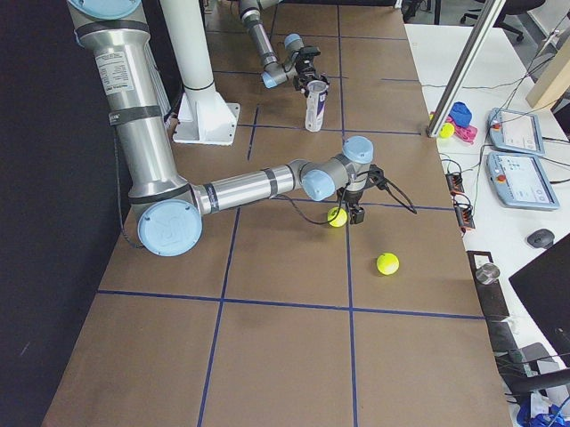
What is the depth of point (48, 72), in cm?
85.1
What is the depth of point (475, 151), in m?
1.531
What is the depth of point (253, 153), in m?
1.386
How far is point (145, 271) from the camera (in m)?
1.074
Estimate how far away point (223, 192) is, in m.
0.815
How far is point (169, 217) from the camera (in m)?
0.613
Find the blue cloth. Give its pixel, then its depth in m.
(461, 115), 1.648 m
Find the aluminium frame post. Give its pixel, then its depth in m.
(490, 15), 1.019 m
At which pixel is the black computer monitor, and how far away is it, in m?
(543, 286), 0.882 m
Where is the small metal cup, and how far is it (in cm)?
(489, 273), 108.4 cm
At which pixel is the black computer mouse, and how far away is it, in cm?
(543, 238), 122.7 cm
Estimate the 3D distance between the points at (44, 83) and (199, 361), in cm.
84.4
